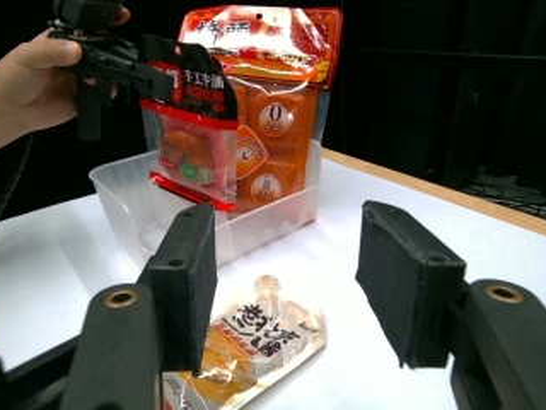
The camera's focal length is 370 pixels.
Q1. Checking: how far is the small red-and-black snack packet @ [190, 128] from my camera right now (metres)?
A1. 0.337m.

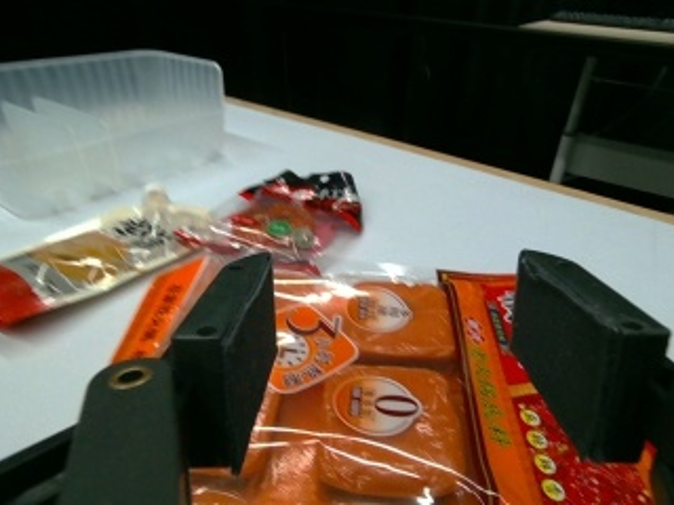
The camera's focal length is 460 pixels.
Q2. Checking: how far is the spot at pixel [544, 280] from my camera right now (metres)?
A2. 0.086m.

